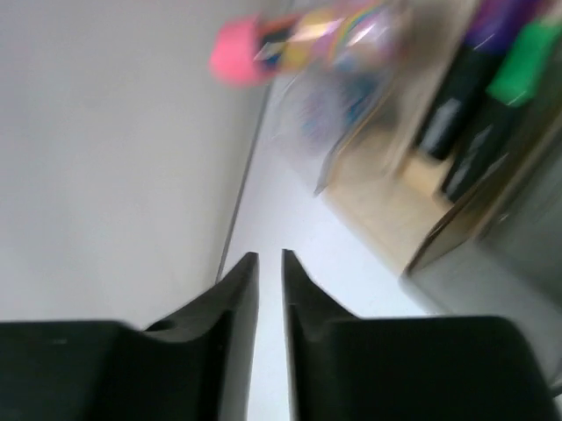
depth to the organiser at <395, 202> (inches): 10.9
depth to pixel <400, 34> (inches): 7.4
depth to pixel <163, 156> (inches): 16.5
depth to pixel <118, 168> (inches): 15.6
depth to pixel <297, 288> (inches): 3.9
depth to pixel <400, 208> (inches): 10.8
